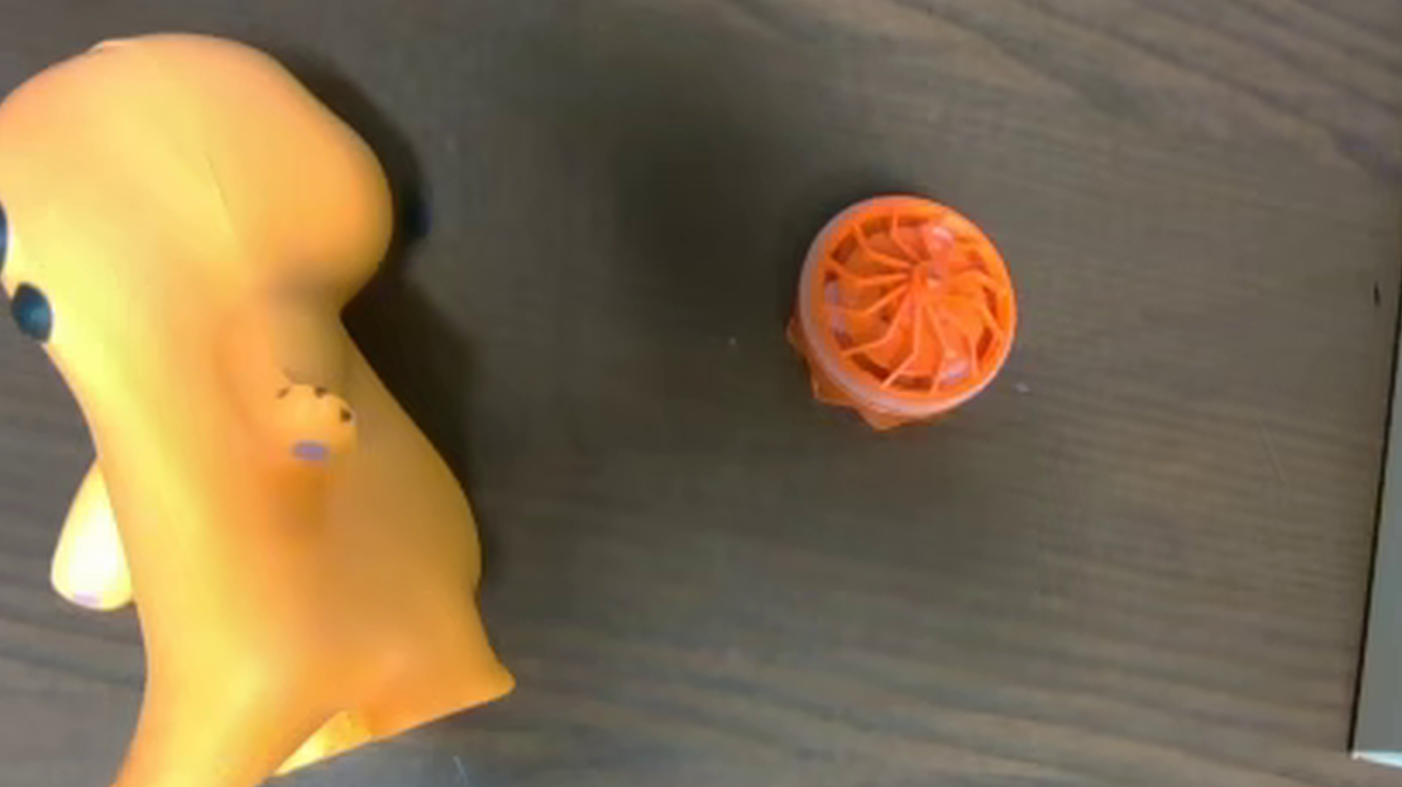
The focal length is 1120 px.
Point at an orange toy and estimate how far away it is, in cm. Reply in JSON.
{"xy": [173, 218], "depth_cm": 18.8}
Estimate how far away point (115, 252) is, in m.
0.183
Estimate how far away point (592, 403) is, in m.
0.261
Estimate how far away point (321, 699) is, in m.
0.182
